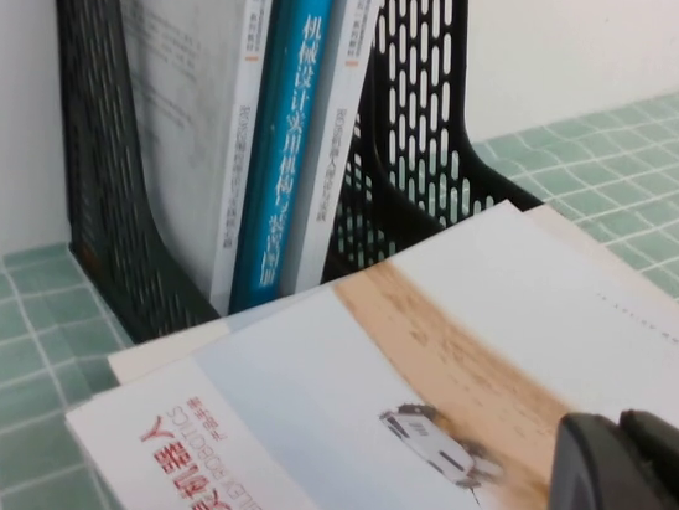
Query: Give the depth of the point at [641, 431] relative to the camera.
Result: Approximately 106 mm
Query: Give the depth of the point at [428, 345] relative to the camera.
Result: Approximately 393 mm
Query: Give the depth of the point at [631, 78] relative to the camera.
Result: Approximately 951 mm
Query: Give the depth of the point at [169, 415] relative to the camera.
Result: Approximately 324 mm
Query: Give the depth of the point at [445, 289] relative to the camera.
Result: Approximately 429 mm
Query: Give the depth of the point at [433, 477] relative to the camera.
Result: Approximately 333 mm
